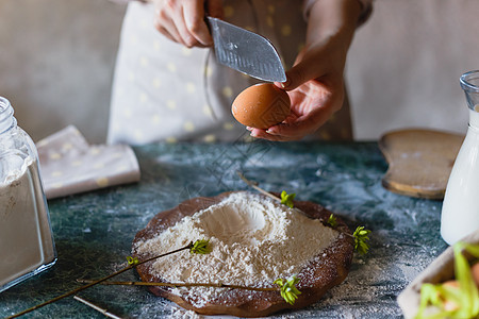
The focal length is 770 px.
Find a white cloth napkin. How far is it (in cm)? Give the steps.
Pixel: (83, 164)
Edge pixels: (39, 161), (138, 167)
Apparent size = √((138 − 39)² + (167 − 161)²) = 99 px
True size ≈ 12.2 cm
Distance = focal length × true size / apparent size = 770 × 12.2 / 99 = 94.9 cm
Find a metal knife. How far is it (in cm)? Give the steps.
Pixel: (246, 51)
Edge pixels: (207, 18), (285, 79)
Apparent size = √((285 − 207)² + (79 − 18)²) = 99 px
True size ≈ 9.9 cm
Distance = focal length × true size / apparent size = 770 × 9.9 / 99 = 77.0 cm
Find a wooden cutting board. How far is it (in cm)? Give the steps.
Pixel: (419, 161)
Edge pixels: (382, 178), (460, 147)
Apparent size = √((460 − 382)² + (178 − 147)²) = 84 px
True size ≈ 10.2 cm
Distance = focal length × true size / apparent size = 770 × 10.2 / 84 = 93.5 cm
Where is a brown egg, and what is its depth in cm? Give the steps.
Pixel: (261, 105)
Edge pixels: (231, 111), (290, 101)
Apparent size = √((290 − 231)² + (111 − 101)²) = 60 px
True size ≈ 5.8 cm
Distance = focal length × true size / apparent size = 770 × 5.8 / 60 = 74.4 cm
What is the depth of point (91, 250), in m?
0.79
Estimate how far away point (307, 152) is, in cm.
99.9
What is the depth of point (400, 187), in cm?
88.2
